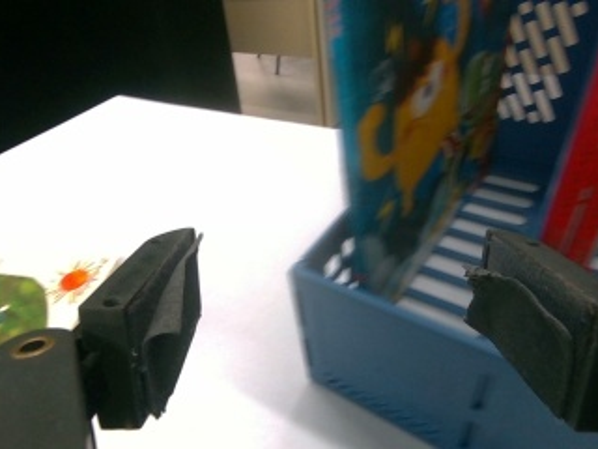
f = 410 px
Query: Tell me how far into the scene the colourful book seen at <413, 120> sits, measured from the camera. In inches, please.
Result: Roughly 8 in
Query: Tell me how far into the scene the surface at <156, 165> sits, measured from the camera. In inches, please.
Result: Roughly 18 in
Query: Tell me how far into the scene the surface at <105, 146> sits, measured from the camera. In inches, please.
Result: Roughly 19 in
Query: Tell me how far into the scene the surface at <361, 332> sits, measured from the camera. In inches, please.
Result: Roughly 7 in
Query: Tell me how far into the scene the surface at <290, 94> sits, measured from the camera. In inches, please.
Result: Roughly 91 in
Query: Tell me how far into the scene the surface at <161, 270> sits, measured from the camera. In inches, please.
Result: Roughly 3 in
